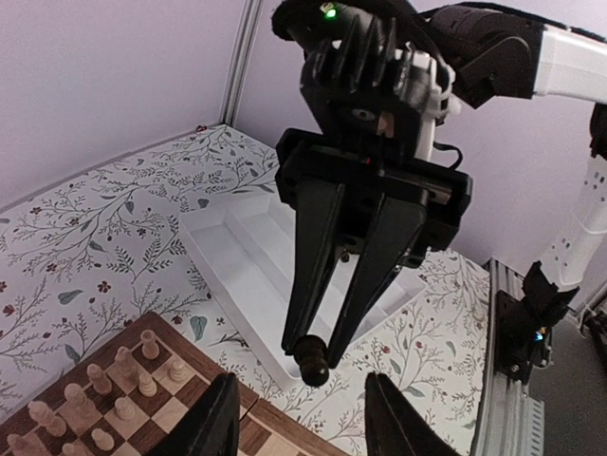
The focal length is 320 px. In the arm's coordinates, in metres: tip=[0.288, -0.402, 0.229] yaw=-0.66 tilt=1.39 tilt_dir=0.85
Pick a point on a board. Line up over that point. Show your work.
Board: at (268, 432)
Where the gripper would land: below the picture
Offset right in the picture ≈ 0.028 m
Offset up in the picture ≈ 0.042 m
Picture right, in the arm's axes = (cos(yaw), sin(yaw)) = (cos(-0.66), sin(-0.66)) = (0.790, -0.613)
Picture up, in the arm's axes = (-sin(yaw), cos(yaw)) = (0.613, 0.790)
Move = offset right × picture right + offset up × picture up = 0.028 × (0.790, -0.613) + 0.042 × (0.613, 0.790) = (0.048, 0.016) m
New position = tip + move = (0.288, -0.402) + (0.048, 0.016) = (0.336, -0.386) m
Distance to move = √(0.048² + 0.016²) = 0.051 m
Lined up before the move (within 0.02 m)? 0.051 ≥ 0.02, so no
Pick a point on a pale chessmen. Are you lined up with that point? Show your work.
Pale chessmen: at (150, 349)
Where the gripper would land: below the picture
Offset right in the picture ≈ -0.090 m
Offset up in the picture ≈ 0.097 m
Picture right, in the arm's axes = (cos(yaw), sin(yaw)) = (cos(-0.66), sin(-0.66)) = (0.790, -0.613)
Picture up, in the arm's axes = (-sin(yaw), cos(yaw)) = (0.613, 0.790)
Move = offset right × picture right + offset up × picture up = -0.090 × (0.790, -0.613) + 0.097 × (0.613, 0.790) = (-0.012, 0.132) m
New position = tip + move = (0.288, -0.402) + (-0.012, 0.132) = (0.276, -0.270) m
Distance to move = √((-0.012)² + 0.132²) = 0.133 m
Lined up (within 0.02 m)? 0.133 ≥ 0.02, so no
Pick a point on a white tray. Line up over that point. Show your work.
White tray: at (239, 241)
Where the gripper would land: below the picture
Offset right in the picture ≈ -0.030 m
Offset up in the picture ≈ 0.306 m
Picture right, in the arm's axes = (cos(yaw), sin(yaw)) = (cos(-0.66), sin(-0.66)) = (0.790, -0.613)
Picture up, in the arm's axes = (-sin(yaw), cos(yaw)) = (0.613, 0.790)
Move = offset right × picture right + offset up × picture up = -0.030 × (0.790, -0.613) + 0.306 × (0.613, 0.790) = (0.164, 0.260) m
New position = tip + move = (0.288, -0.402) + (0.164, 0.260) = (0.452, -0.142) m
Distance to move = √(0.164² + 0.260²) = 0.307 m
Lined up before the move (within 0.02 m)? 0.307 ≥ 0.02, so no
